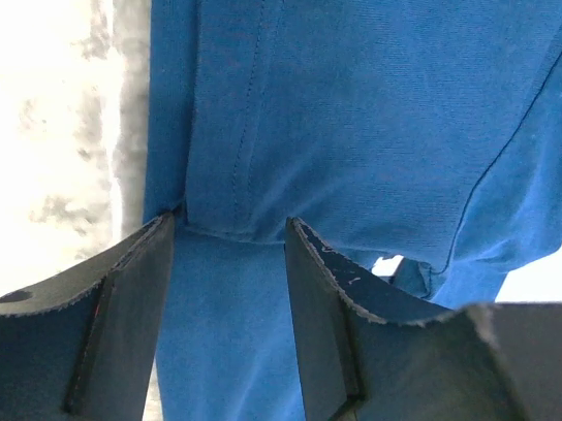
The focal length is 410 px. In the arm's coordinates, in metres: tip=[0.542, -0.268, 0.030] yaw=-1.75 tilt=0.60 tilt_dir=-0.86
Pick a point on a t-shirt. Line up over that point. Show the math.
T-shirt: at (357, 81)
Spot straight below the gripper: (223, 218)
Offset right in the image ~ 0.052 m
Offset up in the image ~ 0.048 m
Image right, in the arm's axes = (cos(yaw), sin(yaw)) = (cos(-1.75), sin(-1.75)) = (-0.178, -0.984)
Image up, in the arm's axes = (-sin(yaw), cos(yaw)) = (0.984, -0.178)
Move = offset right * image right + offset up * image up = 0.052 * (-0.178, -0.984) + 0.048 * (0.984, -0.178) = (0.038, -0.060) m
New position = tip + move = (0.542, -0.268) + (0.038, -0.060) = (0.580, -0.328) m
Distance to move = sqrt(0.038**2 + (-0.060)**2) = 0.071 m
Lined up already (within 0.02 m)? 0.071 >= 0.02, so no
